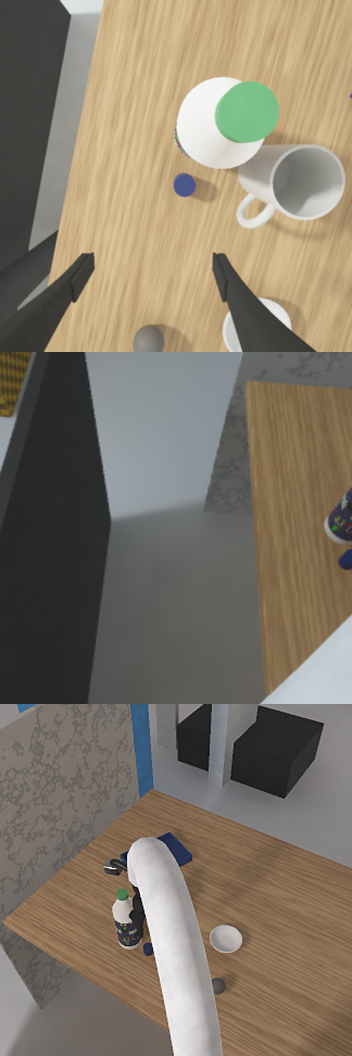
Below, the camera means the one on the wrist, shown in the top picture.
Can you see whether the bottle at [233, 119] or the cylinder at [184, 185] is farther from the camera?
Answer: cylinder
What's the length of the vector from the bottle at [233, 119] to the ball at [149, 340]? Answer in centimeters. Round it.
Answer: 32
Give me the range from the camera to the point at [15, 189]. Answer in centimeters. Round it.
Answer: 87
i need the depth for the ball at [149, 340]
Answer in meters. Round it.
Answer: 0.33
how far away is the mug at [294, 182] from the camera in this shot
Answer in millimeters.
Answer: 324
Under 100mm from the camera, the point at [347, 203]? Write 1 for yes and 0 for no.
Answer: 0
